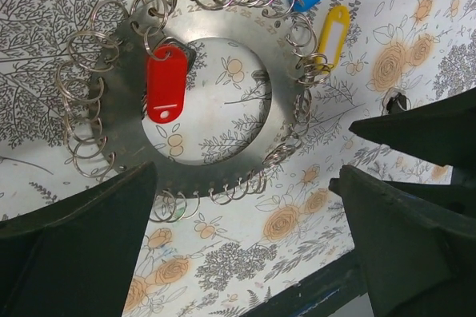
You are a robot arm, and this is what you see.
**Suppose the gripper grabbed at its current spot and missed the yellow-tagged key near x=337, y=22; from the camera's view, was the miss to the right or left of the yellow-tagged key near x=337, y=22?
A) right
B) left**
B) left

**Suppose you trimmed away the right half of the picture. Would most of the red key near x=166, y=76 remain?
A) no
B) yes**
B) yes

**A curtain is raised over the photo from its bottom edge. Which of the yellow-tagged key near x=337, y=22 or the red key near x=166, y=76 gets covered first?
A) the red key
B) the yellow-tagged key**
A) the red key

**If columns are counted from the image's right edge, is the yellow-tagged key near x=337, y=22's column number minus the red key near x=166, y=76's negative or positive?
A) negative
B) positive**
A) negative

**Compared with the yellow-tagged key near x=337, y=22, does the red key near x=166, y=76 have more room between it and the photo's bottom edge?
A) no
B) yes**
A) no

